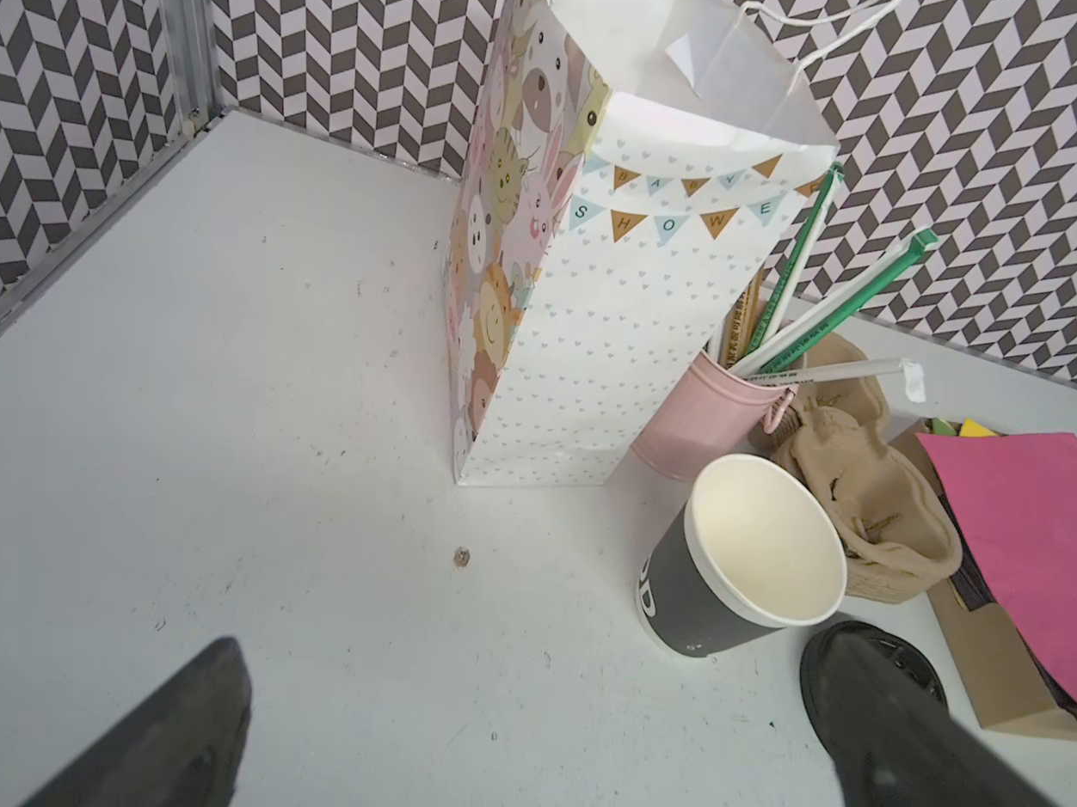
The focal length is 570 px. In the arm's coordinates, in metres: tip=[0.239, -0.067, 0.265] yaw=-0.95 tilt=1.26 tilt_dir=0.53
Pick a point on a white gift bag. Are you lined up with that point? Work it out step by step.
White gift bag: at (650, 135)
Going straight down, the gripper lands: below the picture
Gap right in the picture ≈ 0.052 m
Gap up in the picture ≈ 0.178 m
Picture right, in the arm's axes = (cos(yaw), sin(yaw)) = (cos(-0.95), sin(-0.95)) = (0.582, -0.813)
Picture up, in the arm's axes = (-sin(yaw), cos(yaw)) = (0.813, 0.582)
Move = gap right × picture right + gap up × picture up = 0.052 × (0.582, -0.813) + 0.178 × (0.813, 0.582) = (0.175, 0.061) m
New position = tip + move = (0.239, -0.067) + (0.175, 0.061) = (0.414, -0.006) m
Distance to move = √(0.175² + 0.061²) = 0.185 m
Lined up (within 0.02 m)? 0.185 ≥ 0.02, so no
